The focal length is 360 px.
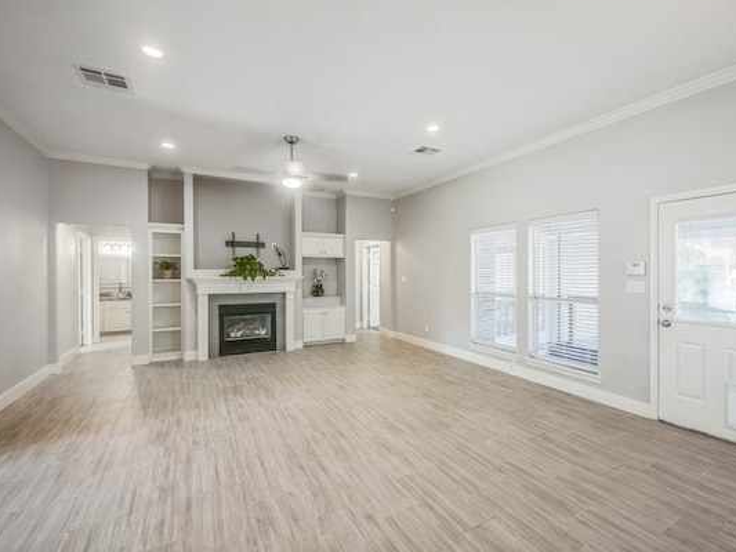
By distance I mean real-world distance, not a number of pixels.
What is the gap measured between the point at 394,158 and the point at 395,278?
313 cm

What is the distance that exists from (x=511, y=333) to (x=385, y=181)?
3515 millimetres

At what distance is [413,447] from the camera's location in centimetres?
297

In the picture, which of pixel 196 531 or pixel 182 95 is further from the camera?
pixel 182 95

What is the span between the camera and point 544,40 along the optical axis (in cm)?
251

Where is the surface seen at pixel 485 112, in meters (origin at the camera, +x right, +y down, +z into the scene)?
(1.26, -1.74, 3.70)

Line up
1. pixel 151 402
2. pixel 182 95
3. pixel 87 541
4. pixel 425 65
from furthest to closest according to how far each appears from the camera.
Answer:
pixel 151 402 > pixel 182 95 > pixel 425 65 > pixel 87 541

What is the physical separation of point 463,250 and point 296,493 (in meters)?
4.49

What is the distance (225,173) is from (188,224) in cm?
106

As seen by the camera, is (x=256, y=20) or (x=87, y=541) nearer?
(x=87, y=541)

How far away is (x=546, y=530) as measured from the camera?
1966 mm

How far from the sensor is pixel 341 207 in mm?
7623

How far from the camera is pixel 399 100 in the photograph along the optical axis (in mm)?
3506

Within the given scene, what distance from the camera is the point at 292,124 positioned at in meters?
4.17

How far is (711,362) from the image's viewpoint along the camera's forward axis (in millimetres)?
2984

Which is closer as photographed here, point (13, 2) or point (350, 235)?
point (13, 2)

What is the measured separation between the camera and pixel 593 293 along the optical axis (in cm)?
398

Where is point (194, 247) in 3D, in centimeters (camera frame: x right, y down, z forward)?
(-303, -51, 649)

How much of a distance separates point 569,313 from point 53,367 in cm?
712

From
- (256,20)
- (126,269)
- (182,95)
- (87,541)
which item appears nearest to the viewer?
(87,541)

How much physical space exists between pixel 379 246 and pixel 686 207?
6.28m

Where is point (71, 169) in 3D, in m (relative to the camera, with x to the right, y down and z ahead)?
(-4.27, -1.56, 5.45)

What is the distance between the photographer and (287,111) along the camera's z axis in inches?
150
